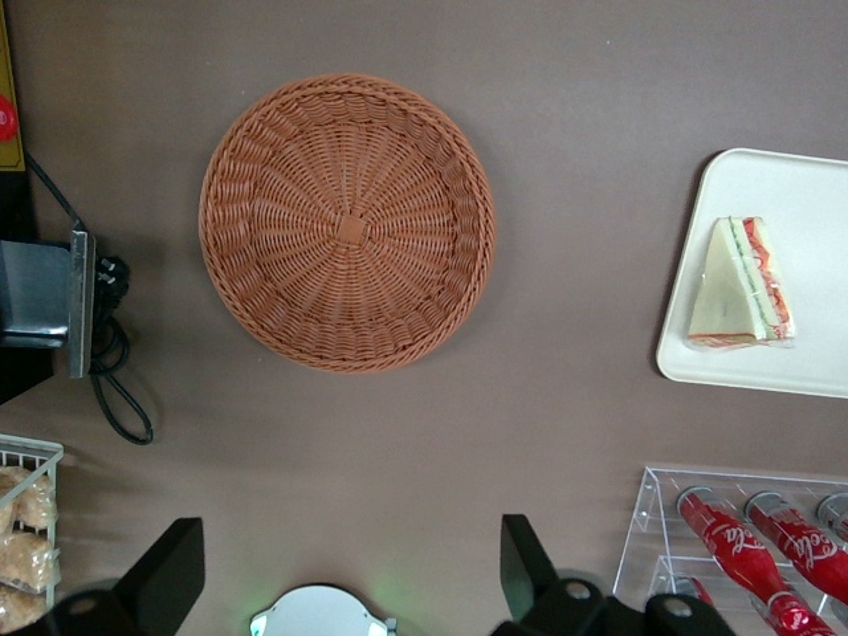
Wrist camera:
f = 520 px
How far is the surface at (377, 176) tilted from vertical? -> 87 deg.
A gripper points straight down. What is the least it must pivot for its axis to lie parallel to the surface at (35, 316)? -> 85 deg.
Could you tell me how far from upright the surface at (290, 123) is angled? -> 33 deg.
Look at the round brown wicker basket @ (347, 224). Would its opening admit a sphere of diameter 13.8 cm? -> Yep.
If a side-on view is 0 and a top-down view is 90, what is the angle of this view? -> 74 deg.
